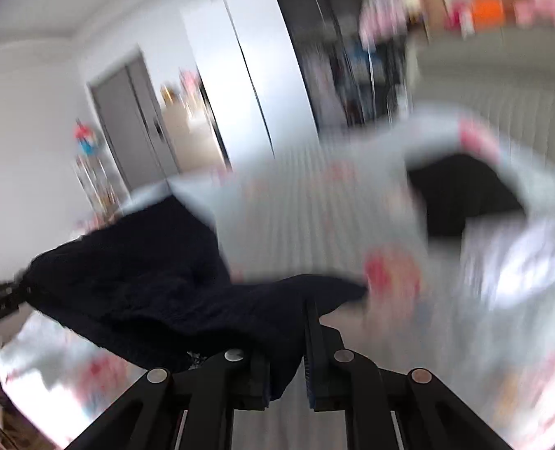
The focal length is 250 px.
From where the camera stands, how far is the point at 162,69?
6.468 ft

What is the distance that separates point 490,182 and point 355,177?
0.52 meters

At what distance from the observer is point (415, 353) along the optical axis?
0.27 m

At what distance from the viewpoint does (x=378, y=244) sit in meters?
0.51

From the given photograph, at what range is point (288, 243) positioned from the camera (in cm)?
61.9

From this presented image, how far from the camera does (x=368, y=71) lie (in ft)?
5.59

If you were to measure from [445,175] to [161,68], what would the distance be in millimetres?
2590

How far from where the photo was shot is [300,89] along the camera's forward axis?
1838 mm

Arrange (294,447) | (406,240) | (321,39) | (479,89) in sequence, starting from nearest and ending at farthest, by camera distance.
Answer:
(294,447) < (406,240) < (479,89) < (321,39)

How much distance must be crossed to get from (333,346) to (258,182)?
3.391 feet

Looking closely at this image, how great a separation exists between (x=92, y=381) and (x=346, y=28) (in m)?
2.43

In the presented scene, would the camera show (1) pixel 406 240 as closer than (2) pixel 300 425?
No

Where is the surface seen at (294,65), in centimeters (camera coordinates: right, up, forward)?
(12.1, 129.1, 174.3)

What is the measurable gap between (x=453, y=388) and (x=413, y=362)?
0.07 metres

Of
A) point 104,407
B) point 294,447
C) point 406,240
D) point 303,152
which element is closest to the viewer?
point 294,447

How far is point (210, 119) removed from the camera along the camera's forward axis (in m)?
2.05

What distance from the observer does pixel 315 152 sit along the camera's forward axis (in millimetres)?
1165

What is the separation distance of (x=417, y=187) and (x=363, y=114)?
1.68m

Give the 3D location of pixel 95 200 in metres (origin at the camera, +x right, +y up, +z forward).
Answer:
(-2.023, 0.303, 2.287)

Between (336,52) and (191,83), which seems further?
(191,83)

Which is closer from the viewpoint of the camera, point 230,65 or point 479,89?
point 479,89

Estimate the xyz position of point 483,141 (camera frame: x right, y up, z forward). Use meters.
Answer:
(0.561, 0.244, 0.500)

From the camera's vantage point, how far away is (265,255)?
0.60 meters
